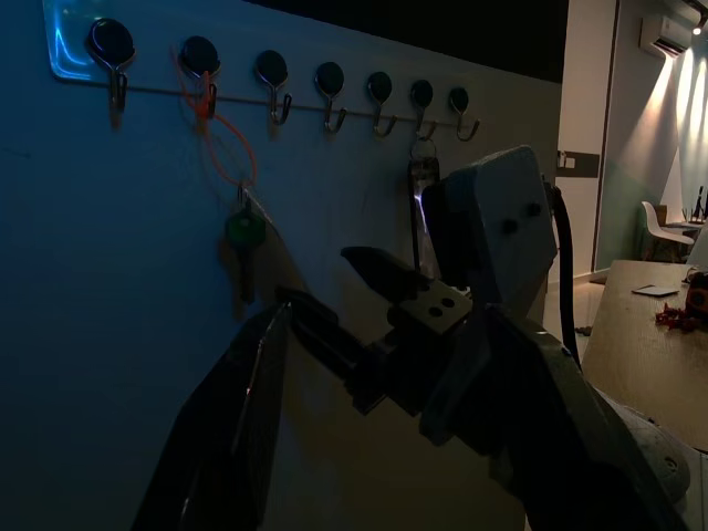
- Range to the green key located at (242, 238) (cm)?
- 23.8 cm.
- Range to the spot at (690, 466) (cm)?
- 19.4 cm.
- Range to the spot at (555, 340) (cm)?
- 9.0 cm.
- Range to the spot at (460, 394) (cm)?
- 18.2 cm.
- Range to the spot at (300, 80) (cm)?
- 27.6 cm.
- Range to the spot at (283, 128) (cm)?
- 27.3 cm.
